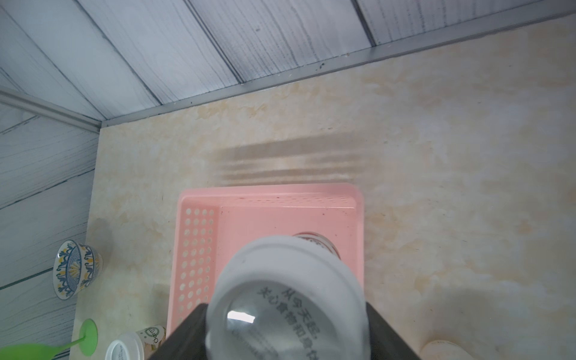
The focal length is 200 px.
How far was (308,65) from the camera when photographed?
338 mm

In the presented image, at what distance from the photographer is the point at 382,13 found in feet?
0.83

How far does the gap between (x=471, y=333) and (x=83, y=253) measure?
0.70m

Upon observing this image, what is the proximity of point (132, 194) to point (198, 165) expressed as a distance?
214 mm

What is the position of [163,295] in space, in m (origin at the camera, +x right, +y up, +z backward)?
(-0.246, -0.198, -0.407)

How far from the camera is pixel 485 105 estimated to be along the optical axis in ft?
0.78

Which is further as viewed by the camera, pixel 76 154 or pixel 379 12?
pixel 76 154

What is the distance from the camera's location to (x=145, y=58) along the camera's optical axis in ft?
1.22

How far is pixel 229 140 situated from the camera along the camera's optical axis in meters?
0.39

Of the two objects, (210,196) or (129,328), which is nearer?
(210,196)

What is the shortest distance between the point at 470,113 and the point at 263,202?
287 mm

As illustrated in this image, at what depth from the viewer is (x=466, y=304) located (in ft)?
0.73

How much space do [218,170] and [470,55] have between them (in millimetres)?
402

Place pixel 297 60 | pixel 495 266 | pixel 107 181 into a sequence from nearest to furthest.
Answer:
pixel 495 266
pixel 297 60
pixel 107 181

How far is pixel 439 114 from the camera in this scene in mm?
255

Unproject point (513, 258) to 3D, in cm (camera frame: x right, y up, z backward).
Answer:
(24.2, -6.6, -21.2)

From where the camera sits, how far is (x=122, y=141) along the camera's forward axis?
0.53m
